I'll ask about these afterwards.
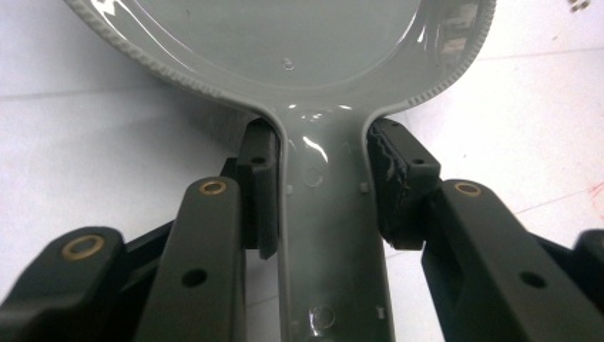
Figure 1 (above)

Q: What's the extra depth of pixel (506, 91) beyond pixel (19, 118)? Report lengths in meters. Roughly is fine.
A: 0.08 metres
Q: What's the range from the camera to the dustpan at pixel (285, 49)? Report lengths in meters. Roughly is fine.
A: 0.13 metres
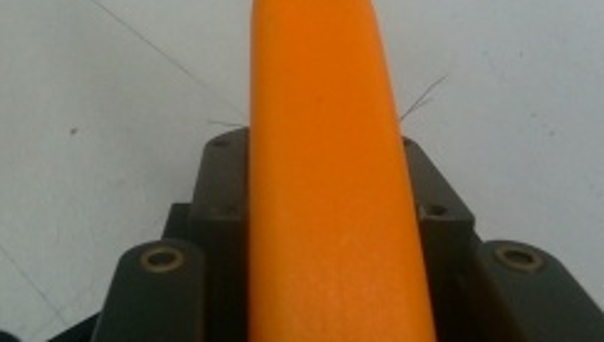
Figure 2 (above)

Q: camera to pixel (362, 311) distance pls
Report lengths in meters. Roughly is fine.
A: 0.07 metres
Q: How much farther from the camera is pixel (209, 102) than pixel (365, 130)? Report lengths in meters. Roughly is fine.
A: 0.12 metres
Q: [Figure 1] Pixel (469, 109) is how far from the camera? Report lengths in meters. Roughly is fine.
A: 0.18 metres
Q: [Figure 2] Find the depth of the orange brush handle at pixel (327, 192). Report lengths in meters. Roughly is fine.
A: 0.08 metres
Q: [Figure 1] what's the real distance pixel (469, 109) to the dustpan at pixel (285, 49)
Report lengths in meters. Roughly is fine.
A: 0.12 metres
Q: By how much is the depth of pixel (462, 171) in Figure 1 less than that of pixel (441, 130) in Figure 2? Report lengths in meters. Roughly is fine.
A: 0.04 metres
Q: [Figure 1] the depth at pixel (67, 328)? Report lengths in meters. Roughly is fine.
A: 0.04 metres
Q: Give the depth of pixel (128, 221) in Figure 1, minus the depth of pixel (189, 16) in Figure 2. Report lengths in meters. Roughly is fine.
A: -0.11 metres
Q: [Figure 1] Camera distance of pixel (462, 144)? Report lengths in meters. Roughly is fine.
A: 0.17 metres
